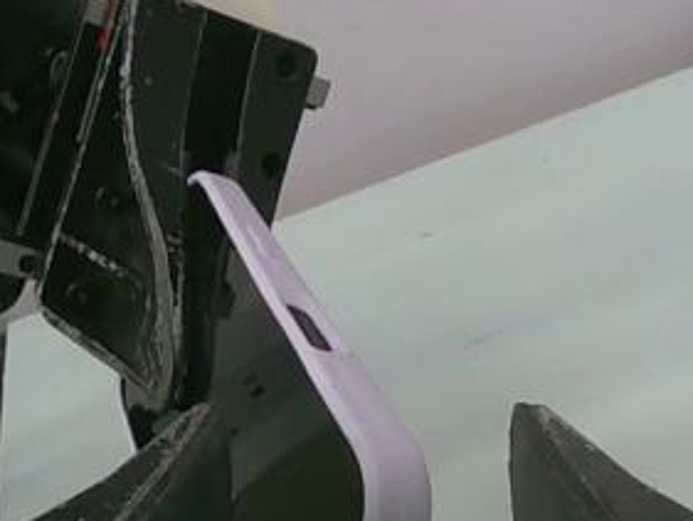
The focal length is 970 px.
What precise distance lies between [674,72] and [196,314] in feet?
2.448

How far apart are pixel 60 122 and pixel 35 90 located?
0.065 metres

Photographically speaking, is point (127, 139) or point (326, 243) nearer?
point (127, 139)

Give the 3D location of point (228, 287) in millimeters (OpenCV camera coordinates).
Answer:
(-26, 6, 217)

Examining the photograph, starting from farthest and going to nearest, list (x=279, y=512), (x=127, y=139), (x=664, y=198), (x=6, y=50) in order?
(x=664, y=198) > (x=6, y=50) > (x=127, y=139) > (x=279, y=512)

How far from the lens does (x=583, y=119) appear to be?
2.625 feet

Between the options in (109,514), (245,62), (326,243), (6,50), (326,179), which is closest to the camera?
(109,514)

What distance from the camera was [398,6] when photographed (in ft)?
2.585

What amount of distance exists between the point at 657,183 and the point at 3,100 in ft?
1.577

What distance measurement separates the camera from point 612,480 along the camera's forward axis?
10.7 centimetres

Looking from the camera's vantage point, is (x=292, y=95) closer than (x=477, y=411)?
Yes

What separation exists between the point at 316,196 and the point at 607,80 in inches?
10.99

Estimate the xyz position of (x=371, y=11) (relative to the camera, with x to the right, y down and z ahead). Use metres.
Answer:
(0.020, -0.199, 0.784)

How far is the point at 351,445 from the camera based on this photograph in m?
0.154

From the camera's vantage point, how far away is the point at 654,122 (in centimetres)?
76.2

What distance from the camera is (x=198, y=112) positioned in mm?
291

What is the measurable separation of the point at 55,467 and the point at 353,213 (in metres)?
0.304

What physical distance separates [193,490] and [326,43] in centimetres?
69.9

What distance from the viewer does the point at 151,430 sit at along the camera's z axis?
24.1 cm

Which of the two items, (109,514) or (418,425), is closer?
(109,514)

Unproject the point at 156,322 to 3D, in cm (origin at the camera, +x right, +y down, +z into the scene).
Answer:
(-4.7, 1.5, 23.9)

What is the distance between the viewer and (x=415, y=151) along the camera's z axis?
33.39 inches

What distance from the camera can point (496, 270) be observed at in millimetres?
649
